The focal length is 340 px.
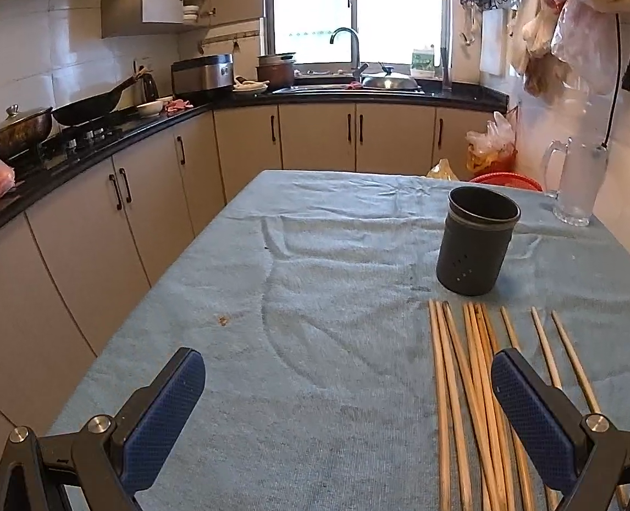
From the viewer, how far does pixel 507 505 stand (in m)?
0.157

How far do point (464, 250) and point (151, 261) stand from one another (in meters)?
1.222

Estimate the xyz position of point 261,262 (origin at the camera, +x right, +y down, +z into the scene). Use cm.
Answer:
(-6.8, 0.9, 42.7)

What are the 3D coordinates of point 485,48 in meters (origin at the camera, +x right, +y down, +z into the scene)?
(0.891, -1.132, 1.409)

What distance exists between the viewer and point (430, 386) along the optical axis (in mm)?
259

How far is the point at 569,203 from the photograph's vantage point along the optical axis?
0.480m

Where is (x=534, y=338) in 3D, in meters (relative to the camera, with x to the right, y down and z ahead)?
(0.223, 0.087, 0.286)

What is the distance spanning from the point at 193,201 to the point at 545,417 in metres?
1.626

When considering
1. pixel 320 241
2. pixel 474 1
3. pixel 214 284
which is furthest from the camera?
pixel 474 1

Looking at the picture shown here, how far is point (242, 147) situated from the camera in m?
1.660

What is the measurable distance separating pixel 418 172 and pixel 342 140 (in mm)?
399

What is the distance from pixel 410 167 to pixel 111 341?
1501 millimetres

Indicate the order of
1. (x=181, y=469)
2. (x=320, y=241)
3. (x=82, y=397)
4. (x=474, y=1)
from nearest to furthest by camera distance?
1. (x=181, y=469)
2. (x=82, y=397)
3. (x=320, y=241)
4. (x=474, y=1)

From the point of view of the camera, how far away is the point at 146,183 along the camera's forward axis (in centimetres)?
116.4

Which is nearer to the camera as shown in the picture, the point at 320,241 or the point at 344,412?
the point at 344,412

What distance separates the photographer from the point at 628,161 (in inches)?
19.18

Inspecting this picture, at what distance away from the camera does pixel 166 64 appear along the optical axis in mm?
1827

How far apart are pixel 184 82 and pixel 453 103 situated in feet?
4.364

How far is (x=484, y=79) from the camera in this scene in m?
1.572

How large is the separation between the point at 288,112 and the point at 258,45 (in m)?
0.752

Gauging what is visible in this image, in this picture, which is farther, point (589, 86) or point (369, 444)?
point (589, 86)

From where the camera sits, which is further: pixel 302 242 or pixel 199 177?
pixel 199 177

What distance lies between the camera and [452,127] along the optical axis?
1.393m
